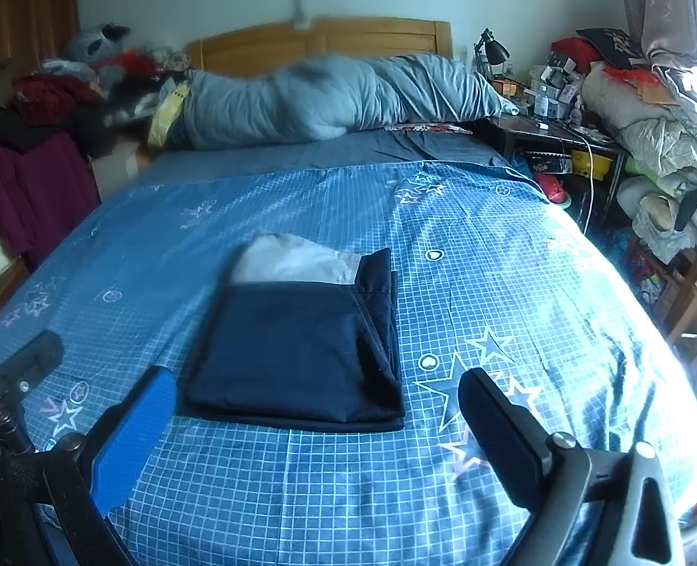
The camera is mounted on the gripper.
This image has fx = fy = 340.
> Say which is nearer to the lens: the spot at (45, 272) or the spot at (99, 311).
spot at (99, 311)
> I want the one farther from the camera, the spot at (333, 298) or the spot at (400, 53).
spot at (400, 53)
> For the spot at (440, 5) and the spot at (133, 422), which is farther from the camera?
spot at (440, 5)
